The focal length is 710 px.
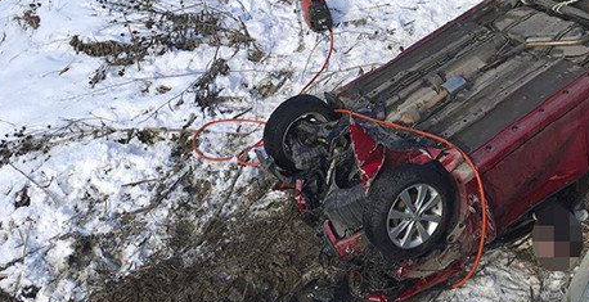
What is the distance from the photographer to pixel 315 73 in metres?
7.80

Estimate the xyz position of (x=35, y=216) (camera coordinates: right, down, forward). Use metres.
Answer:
(-2.40, 0.61, 6.72)

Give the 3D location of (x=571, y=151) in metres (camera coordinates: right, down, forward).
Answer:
(2.01, 0.00, 5.10)

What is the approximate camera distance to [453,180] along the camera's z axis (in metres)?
4.75

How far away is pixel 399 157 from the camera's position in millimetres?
4958

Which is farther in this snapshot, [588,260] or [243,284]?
[243,284]

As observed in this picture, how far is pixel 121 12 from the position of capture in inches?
365

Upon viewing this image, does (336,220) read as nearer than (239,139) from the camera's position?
Yes

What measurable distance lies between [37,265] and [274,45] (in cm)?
362

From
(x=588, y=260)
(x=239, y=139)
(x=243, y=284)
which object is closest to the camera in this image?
(x=588, y=260)

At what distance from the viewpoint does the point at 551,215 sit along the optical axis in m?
5.34

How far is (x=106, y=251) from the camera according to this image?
6329mm

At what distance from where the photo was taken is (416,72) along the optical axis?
5.82m

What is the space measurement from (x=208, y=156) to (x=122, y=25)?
2831mm

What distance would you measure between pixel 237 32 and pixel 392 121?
353 cm

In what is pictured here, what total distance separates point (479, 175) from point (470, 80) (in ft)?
3.50

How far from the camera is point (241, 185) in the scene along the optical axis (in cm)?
670

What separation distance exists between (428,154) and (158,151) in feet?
10.7

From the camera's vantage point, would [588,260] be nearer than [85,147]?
Yes

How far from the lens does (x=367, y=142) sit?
4959mm

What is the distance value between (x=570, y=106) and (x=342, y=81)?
3024 mm

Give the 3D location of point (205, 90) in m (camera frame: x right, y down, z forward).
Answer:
(-0.96, -0.65, 7.80)

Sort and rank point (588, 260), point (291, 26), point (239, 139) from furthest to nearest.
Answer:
1. point (291, 26)
2. point (239, 139)
3. point (588, 260)
